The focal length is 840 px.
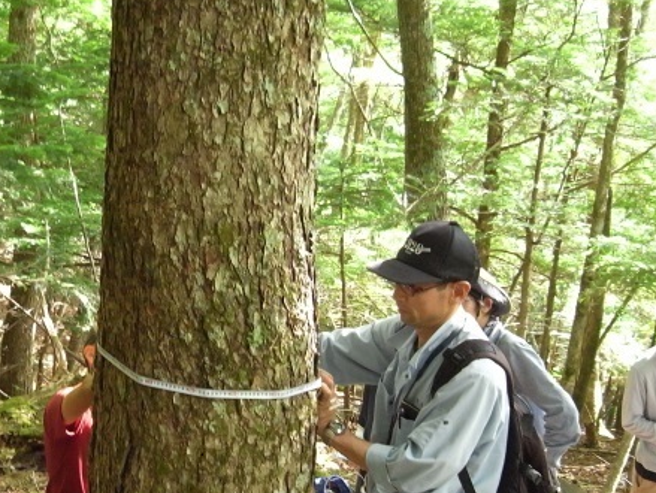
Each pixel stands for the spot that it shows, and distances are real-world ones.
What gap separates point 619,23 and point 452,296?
33.3 ft

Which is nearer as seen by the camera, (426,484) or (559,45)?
(426,484)

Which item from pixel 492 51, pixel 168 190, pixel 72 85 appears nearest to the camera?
pixel 168 190

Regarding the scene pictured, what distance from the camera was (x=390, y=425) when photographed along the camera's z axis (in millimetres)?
3289

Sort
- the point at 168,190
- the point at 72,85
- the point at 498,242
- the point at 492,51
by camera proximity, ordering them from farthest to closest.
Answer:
1. the point at 498,242
2. the point at 492,51
3. the point at 72,85
4. the point at 168,190

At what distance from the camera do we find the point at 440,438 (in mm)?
2840

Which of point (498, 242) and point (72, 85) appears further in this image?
point (498, 242)

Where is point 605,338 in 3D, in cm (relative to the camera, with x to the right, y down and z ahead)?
(445, 154, 1427)

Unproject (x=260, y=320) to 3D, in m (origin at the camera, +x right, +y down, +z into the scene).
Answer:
(-0.20, 0.22, 2.52)

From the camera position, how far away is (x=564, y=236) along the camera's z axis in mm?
9617

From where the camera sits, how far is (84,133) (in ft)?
25.0

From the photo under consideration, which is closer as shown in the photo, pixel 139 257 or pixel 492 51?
pixel 139 257

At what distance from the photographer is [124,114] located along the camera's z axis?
8.17ft

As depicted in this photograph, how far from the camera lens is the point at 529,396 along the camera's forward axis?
3.83 metres

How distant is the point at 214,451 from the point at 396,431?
92 centimetres

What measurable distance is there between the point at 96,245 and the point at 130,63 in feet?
20.0

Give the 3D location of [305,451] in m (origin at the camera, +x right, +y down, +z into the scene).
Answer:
(-0.07, 0.66, 2.68)

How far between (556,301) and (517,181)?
3678mm

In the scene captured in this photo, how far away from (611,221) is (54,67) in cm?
800

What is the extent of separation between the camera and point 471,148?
29.8ft

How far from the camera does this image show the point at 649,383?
16.1 feet

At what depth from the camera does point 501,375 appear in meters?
2.99

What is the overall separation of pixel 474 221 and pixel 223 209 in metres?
7.05
